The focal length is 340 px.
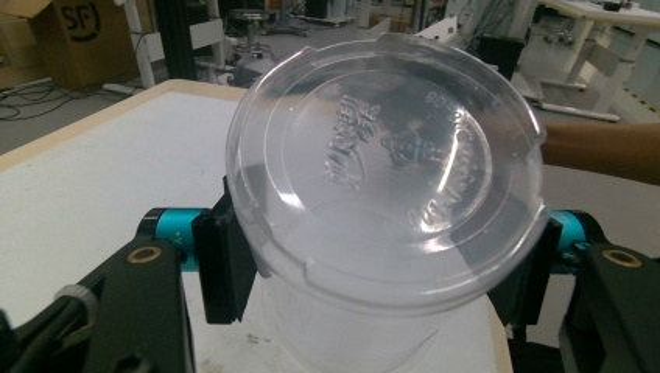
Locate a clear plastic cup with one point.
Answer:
[386,167]

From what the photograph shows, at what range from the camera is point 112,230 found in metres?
0.304

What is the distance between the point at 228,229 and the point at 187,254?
0.044 feet

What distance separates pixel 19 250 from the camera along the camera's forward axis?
0.277 metres

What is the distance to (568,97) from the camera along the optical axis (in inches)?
108.45

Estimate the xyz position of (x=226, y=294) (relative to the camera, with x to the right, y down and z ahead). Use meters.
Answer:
(-0.026, 0.027, 0.084)

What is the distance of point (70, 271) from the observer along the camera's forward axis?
264 mm

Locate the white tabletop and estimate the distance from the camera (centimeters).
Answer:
[86,179], 36.4 centimeters

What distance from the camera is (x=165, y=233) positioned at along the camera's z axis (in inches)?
3.26

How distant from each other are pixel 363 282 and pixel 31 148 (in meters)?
0.534

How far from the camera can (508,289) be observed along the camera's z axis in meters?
0.086

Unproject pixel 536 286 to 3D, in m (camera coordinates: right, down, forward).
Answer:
(0.051, 0.025, 0.083)

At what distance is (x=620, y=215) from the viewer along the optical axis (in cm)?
151.4

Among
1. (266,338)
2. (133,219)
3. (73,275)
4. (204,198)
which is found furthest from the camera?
(204,198)

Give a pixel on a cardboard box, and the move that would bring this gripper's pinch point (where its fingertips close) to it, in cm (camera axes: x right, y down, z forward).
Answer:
(73, 39), offset (-150.0, -86.5, 183.6)

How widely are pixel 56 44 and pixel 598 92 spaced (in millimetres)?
3950

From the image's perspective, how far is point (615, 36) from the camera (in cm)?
272.5

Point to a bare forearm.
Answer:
[598, 146]

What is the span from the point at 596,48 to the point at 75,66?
12.732 feet

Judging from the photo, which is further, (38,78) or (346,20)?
(346,20)

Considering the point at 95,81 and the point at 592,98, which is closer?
the point at 95,81
